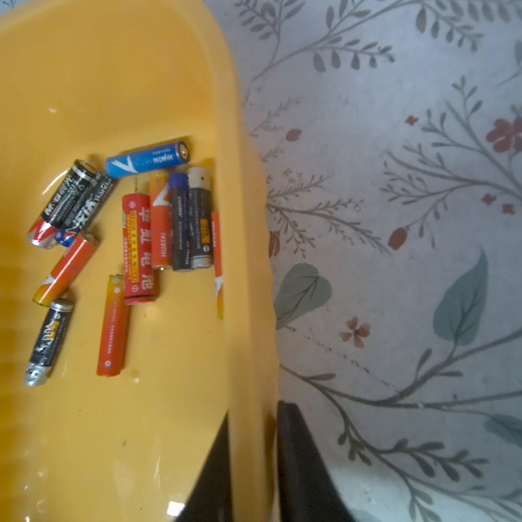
(1) what's the forward distance to the orange battery seen at 72,262 from the fingertips along the gripper's pointing direction
(1) 0.03 meters
(2) 0.07 meters
(3) 0.02 meters
(4) 0.01 meters
Solution: (2)
(2) I need to line up with the orange battery seen at 72,262. How far sideways?
(1) right 0.10 meters
(2) left 0.10 meters
Solution: (2)
(3) Would you say the red battery seen at 139,283 is left or right of the gripper?
(1) left
(2) right
Solution: (1)
(4) wrist cam: the red battery seen at 139,283 above or below the jaws' center line, how far
No need to be exact.
Solution: up 0.02 meters
